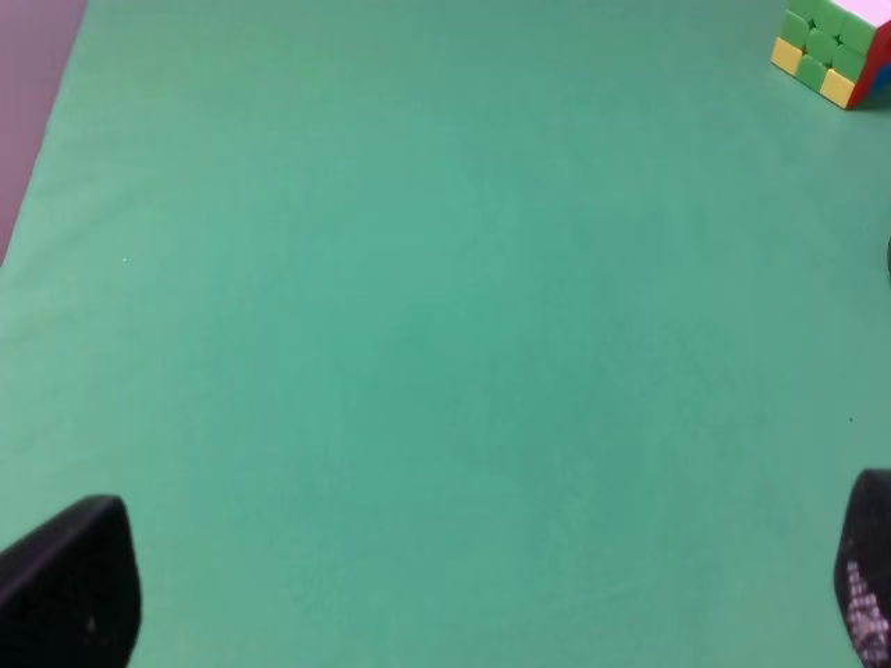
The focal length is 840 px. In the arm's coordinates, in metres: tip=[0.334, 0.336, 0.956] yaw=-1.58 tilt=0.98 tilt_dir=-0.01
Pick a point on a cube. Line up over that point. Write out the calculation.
Cube: pixel (833, 49)
Spot straight below the gripper: below the image
Offset right in the image ≈ 0.201 m
Offset up in the image ≈ 0.332 m
Image right, in the arm's axes = (cos(yaw), sin(yaw)) = (cos(-1.58), sin(-1.58)) = (-0.009, -1.000)
Image up, in the arm's axes = (-sin(yaw), cos(yaw)) = (1.000, -0.009)
Move = offset right * image right + offset up * image up = 0.201 * (-0.009, -1.000) + 0.332 * (1.000, -0.009) = (0.330, -0.204) m
Goal = tip + move = (0.334, 0.336) + (0.330, -0.204) = (0.664, 0.132) m
Length of the move = sqrt(0.330^2 + (-0.204)^2) = 0.388 m
Already lined up (within 0.02 m)? 0.388 >= 0.02, so no
